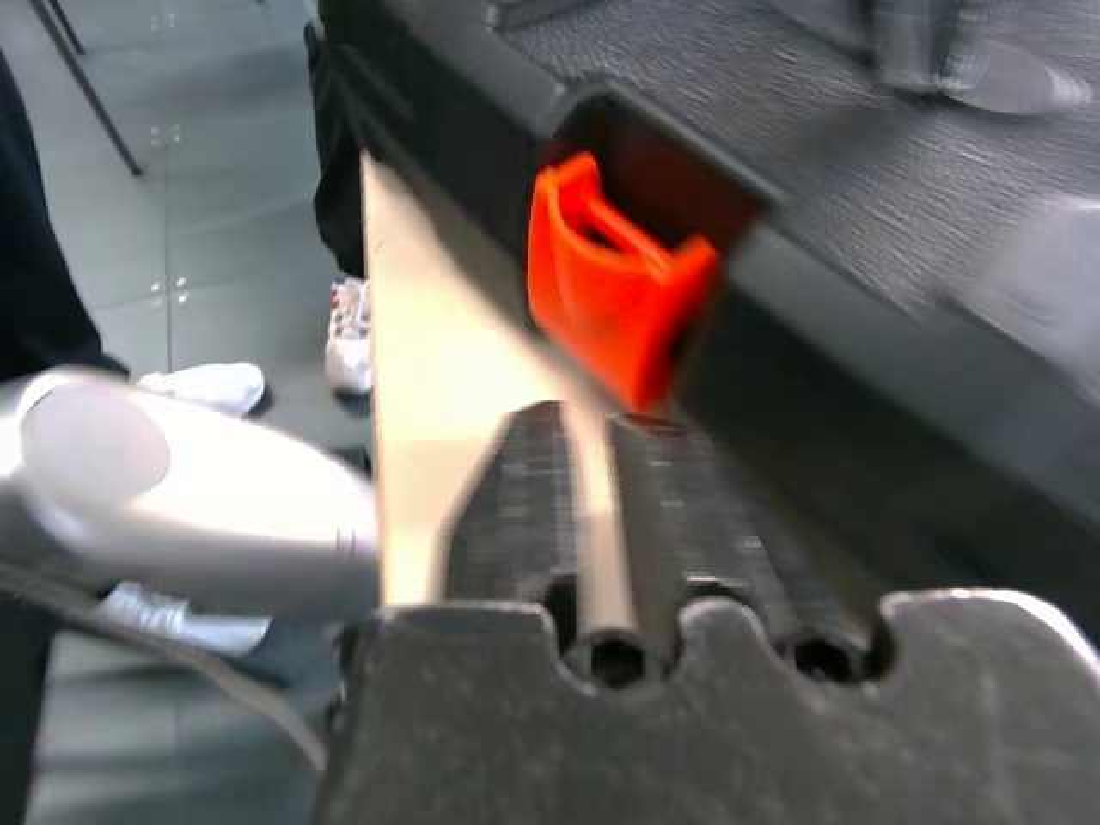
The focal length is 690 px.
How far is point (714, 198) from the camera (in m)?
0.102
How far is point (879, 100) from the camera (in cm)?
11.7
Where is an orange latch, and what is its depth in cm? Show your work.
Location: (612, 296)
Edges: (531, 223), (681, 333)
Apparent span = √((681 − 531)² + (333 − 223)²) = 186 px
Real span ≈ 3.1 cm
Depth = focal length × real span / apparent span = 690 × 3.1 / 186 = 11.5 cm
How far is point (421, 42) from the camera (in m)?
0.128
